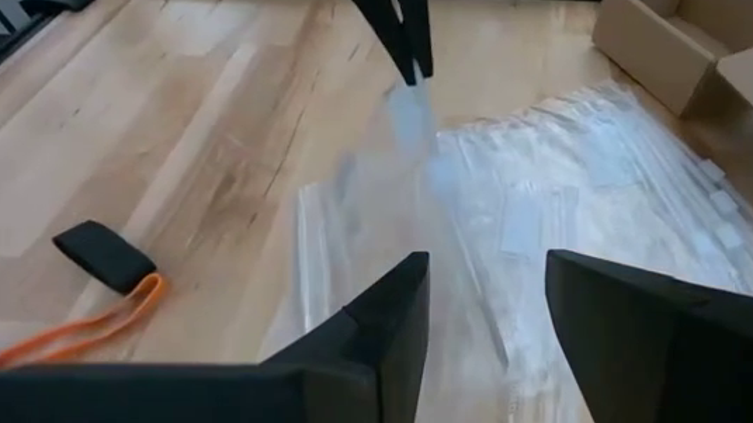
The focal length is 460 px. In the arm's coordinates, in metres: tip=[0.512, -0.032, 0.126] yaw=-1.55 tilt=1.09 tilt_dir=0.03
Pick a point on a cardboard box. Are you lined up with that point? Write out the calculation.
Cardboard box: at (687, 13)
Spot straight below the gripper: (471, 416)
Gap right in the picture ≈ 0.199 m
Gap up in the picture ≈ 0.319 m
Picture right, in the arm's axes = (cos(yaw), sin(yaw)) = (cos(-1.55), sin(-1.55)) = (0.021, -1.000)
Picture up, in the arm's axes = (-sin(yaw), cos(yaw)) = (1.000, 0.021)
Move = gap right * picture right + gap up * picture up = 0.199 * (0.021, -1.000) + 0.319 * (1.000, 0.021) = (0.323, -0.192) m
Target = tip + move = (0.512, -0.032) + (0.323, -0.192) = (0.835, -0.224) m
Length of the move = sqrt(0.323^2 + (-0.192)^2) = 0.376 m
Lined up (within 0.02 m)? 0.376 >= 0.02, so no
